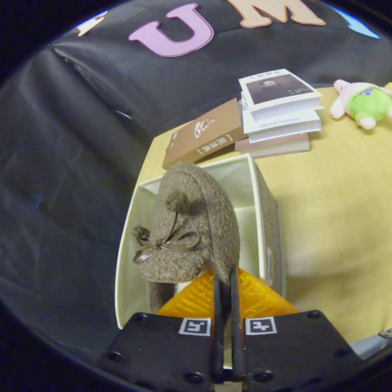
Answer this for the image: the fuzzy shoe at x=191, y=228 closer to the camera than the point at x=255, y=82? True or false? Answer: true
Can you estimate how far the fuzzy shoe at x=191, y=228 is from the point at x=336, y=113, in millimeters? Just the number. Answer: 461
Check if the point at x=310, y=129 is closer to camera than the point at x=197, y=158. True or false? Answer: true
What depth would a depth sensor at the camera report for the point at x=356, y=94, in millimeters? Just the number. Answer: 208
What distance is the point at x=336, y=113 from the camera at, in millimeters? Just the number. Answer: 295
